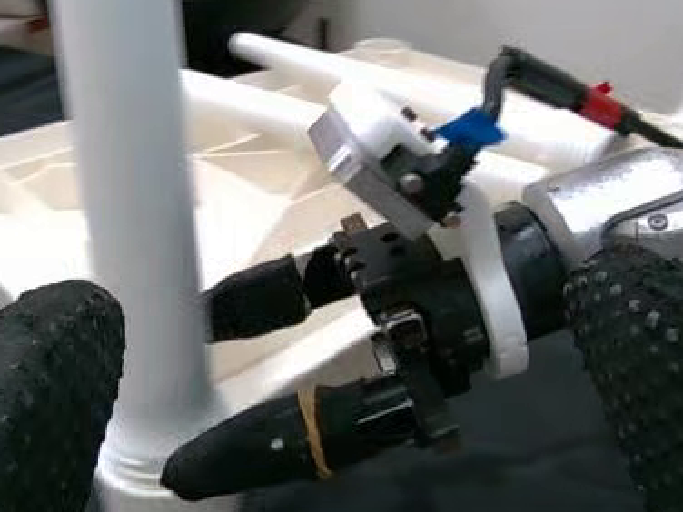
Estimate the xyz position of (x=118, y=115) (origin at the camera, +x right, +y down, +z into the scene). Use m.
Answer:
(-0.065, -0.040, 0.209)

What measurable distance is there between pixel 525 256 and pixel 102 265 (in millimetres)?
143

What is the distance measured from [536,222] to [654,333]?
0.186 meters

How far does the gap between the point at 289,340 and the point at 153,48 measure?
0.178 meters

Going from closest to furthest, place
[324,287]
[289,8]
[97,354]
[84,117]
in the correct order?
[97,354], [84,117], [324,287], [289,8]

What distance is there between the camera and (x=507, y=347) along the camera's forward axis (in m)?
0.249

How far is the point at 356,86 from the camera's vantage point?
233mm

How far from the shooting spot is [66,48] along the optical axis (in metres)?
0.204

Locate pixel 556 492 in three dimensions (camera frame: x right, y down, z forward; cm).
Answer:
(9.2, 10.2, 32.6)

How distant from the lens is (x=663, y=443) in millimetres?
80

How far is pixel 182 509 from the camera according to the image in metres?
0.273

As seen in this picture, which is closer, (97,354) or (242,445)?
(97,354)

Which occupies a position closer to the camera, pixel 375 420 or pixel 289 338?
pixel 375 420

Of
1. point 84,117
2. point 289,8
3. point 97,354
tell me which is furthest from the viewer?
point 289,8

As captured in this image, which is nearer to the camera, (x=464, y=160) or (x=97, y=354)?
(x=97, y=354)

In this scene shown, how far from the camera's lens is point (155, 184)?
0.223 metres

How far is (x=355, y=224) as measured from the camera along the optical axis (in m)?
0.313

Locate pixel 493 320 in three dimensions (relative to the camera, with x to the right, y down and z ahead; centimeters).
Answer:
(5.0, 2.2, 24.9)

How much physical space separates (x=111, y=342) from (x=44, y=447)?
2.3cm

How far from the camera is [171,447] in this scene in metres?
0.268

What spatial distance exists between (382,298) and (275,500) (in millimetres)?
107

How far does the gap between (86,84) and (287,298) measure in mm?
122

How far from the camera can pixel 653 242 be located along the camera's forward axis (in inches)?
9.77
